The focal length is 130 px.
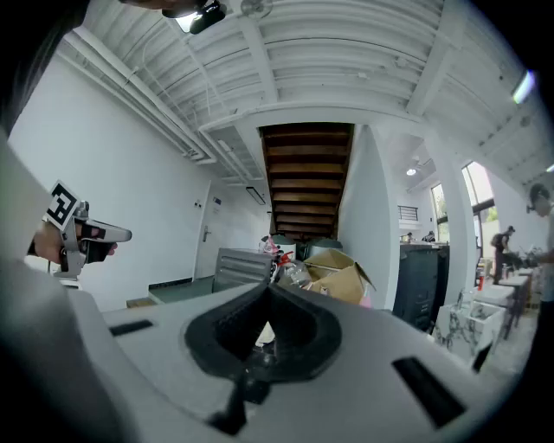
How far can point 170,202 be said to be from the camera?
172.4cm

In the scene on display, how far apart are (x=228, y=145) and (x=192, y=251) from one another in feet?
6.32

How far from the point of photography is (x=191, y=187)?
2.09 meters

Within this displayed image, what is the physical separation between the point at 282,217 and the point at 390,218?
1993 mm

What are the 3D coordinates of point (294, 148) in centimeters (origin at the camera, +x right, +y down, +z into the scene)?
(35.3, -104.6, 173.5)

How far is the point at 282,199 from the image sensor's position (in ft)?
7.70

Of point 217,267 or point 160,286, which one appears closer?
point 217,267

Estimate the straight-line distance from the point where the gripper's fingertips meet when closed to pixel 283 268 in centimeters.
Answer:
103.6

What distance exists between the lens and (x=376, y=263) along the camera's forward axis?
3.423 ft

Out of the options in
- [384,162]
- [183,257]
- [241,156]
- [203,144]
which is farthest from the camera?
[241,156]

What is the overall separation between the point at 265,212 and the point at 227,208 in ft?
6.46

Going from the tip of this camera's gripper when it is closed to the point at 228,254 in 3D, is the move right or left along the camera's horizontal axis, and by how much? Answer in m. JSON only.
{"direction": "left", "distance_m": 0.358}

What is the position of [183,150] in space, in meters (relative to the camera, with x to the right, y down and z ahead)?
(-1.375, -1.112, 1.688)

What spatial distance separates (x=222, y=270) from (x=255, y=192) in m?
2.49

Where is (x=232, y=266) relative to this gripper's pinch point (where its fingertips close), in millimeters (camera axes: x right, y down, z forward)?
(-313, 341, 940)

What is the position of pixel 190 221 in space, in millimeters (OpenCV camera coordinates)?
(-1424, 27, 2134)

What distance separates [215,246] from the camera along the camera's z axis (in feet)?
9.17

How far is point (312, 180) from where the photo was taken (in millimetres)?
2053

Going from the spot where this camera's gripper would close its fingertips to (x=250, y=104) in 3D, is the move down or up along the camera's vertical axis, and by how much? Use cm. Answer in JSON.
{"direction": "up", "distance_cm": 151.9}

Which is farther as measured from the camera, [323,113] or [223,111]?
[223,111]

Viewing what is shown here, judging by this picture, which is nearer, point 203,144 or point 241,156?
point 203,144

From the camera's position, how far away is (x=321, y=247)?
1.69m

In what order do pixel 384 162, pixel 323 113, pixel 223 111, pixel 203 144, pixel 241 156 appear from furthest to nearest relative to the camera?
pixel 241 156 → pixel 203 144 → pixel 223 111 → pixel 323 113 → pixel 384 162

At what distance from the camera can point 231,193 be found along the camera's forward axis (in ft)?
10.77

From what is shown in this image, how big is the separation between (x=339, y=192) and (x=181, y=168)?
8.718 ft

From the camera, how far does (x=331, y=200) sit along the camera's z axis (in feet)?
7.02

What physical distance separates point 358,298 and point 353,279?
138 mm
